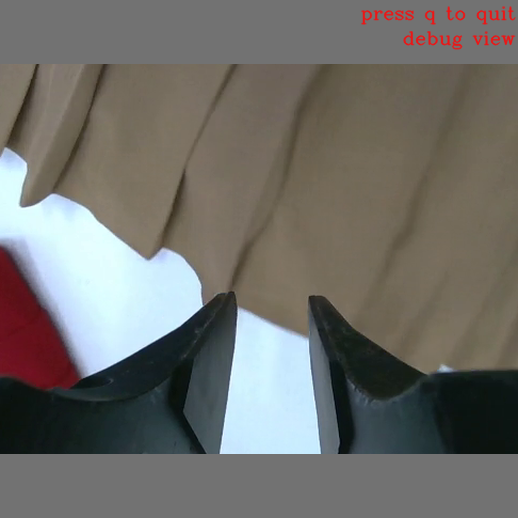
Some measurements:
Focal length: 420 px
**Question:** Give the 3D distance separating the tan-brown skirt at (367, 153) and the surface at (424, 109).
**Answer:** 4 centimetres.

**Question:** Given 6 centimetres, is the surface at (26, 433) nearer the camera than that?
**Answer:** Yep.

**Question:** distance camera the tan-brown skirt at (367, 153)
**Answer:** 24 centimetres.

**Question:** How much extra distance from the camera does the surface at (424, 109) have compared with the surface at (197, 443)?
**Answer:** 13 centimetres.

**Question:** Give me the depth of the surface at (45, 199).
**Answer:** 31 centimetres.

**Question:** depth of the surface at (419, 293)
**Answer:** 26 centimetres.

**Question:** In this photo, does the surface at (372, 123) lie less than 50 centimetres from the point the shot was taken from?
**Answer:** Yep.

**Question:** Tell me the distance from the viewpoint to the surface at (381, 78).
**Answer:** 22 centimetres.

